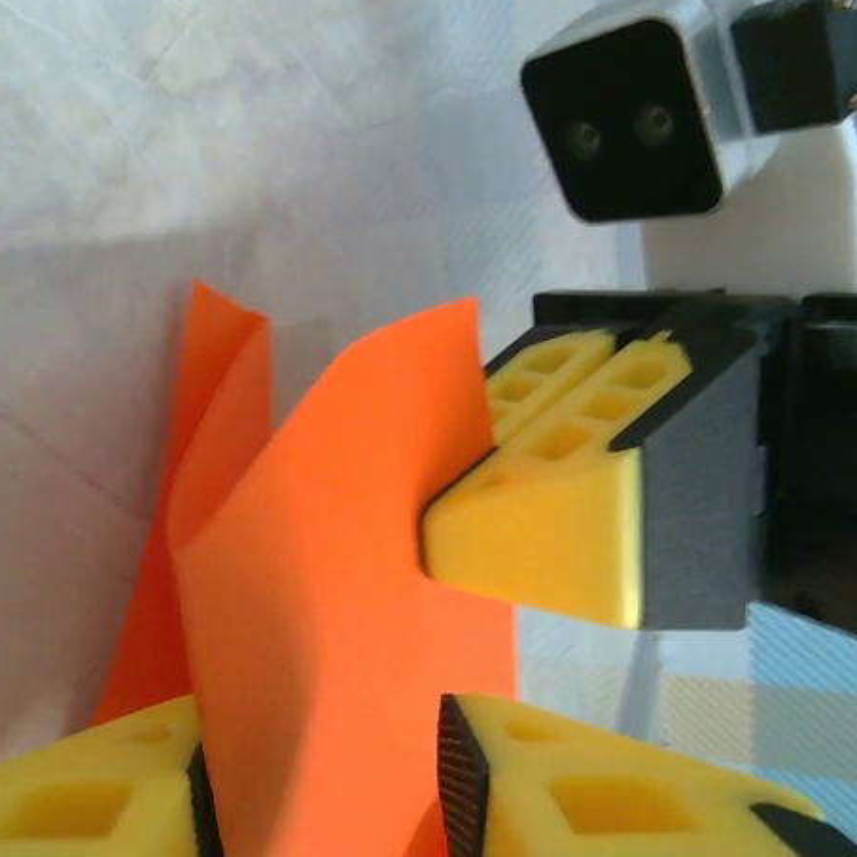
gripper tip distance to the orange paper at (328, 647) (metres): 0.020
